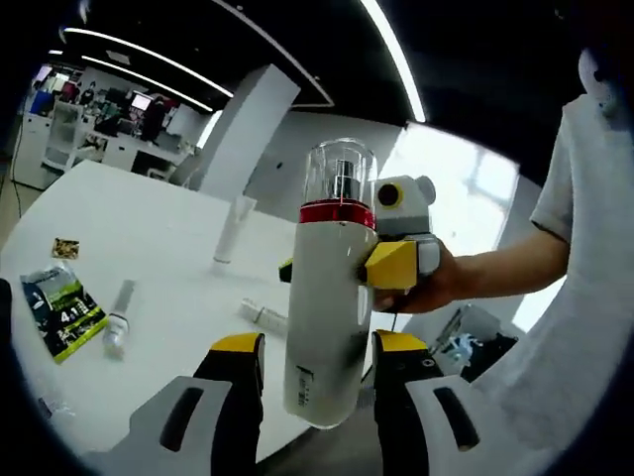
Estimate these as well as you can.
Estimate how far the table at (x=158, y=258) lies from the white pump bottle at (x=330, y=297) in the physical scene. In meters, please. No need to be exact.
0.42

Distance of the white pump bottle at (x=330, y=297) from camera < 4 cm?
No

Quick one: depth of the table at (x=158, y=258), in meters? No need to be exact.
0.34

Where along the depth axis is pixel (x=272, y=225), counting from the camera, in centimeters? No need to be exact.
124

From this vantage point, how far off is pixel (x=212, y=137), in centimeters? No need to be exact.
254

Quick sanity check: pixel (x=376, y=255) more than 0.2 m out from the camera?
No

